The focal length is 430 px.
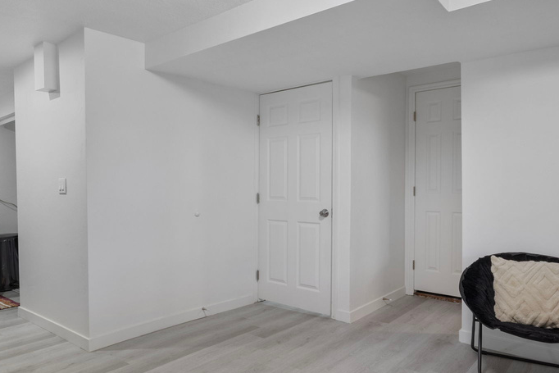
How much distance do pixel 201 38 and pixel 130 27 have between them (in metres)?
0.53

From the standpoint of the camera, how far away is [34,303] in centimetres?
348

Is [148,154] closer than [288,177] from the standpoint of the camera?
Yes

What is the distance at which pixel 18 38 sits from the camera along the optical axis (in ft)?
9.92

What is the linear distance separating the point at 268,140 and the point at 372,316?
186 centimetres

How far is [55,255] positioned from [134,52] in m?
1.67

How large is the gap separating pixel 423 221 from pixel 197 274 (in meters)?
2.36

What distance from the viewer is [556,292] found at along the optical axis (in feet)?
8.45

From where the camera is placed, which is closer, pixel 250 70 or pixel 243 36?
pixel 243 36

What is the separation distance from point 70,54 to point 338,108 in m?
2.15

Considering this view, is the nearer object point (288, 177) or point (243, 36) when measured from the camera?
point (243, 36)

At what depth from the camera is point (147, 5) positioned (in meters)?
2.62

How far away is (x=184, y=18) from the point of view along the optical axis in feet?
9.29

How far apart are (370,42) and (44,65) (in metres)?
2.33

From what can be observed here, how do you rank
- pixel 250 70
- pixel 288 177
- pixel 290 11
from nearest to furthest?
pixel 290 11 → pixel 250 70 → pixel 288 177

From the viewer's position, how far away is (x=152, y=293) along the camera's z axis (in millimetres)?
3292

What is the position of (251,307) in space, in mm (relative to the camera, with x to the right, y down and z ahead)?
(-277, 1146, 4067)

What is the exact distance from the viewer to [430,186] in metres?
4.52

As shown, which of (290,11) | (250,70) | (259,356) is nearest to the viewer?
(290,11)

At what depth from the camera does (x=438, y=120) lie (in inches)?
177

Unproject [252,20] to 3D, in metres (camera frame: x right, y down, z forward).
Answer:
(-0.17, -0.99, 2.60)

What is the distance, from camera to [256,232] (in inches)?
168

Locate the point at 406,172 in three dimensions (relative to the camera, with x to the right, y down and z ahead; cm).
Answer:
(129, -14, 462)
